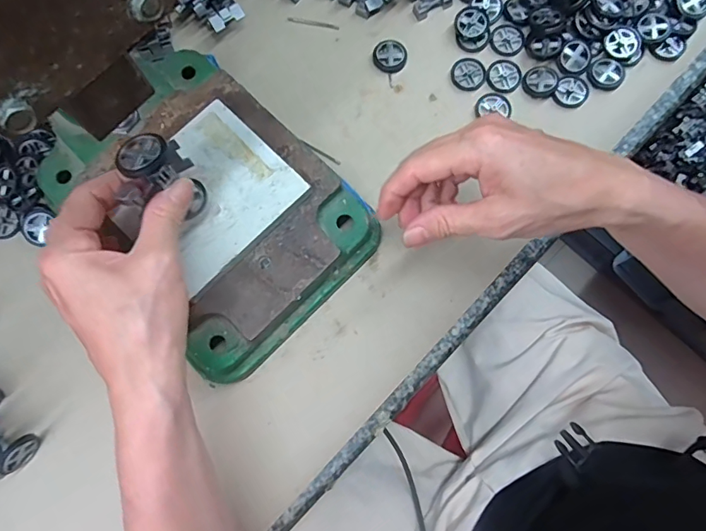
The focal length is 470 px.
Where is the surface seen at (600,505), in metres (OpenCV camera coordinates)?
(0.185, 0.179, 0.347)

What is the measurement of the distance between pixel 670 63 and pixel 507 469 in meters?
0.36

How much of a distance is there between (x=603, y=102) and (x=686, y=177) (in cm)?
58.4

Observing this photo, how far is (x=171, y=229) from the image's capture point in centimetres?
25.9

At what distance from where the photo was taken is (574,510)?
0.35m

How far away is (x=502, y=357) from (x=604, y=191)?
0.956ft

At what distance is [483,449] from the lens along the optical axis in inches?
17.77

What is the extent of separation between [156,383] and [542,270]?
44.7cm

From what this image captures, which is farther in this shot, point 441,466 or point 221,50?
point 441,466

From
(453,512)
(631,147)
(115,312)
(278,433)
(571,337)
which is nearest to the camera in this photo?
(115,312)

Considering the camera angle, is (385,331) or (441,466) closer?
(385,331)

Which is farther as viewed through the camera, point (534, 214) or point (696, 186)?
point (696, 186)

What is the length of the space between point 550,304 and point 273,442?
12.95 inches

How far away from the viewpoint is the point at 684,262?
29.1 cm

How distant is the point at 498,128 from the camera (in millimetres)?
245

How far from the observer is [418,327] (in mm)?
335

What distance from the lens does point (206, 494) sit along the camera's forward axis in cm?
25.0

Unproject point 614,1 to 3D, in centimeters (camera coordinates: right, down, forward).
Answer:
(20.6, -20.7, 36.4)

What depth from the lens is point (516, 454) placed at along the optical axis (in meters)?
0.41

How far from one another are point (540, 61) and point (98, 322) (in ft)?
1.20

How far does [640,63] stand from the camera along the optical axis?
0.37 m

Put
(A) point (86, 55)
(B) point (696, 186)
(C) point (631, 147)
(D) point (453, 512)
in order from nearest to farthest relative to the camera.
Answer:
(A) point (86, 55), (C) point (631, 147), (D) point (453, 512), (B) point (696, 186)

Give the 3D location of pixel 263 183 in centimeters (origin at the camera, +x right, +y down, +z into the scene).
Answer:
(-5.9, -5.4, 30.8)
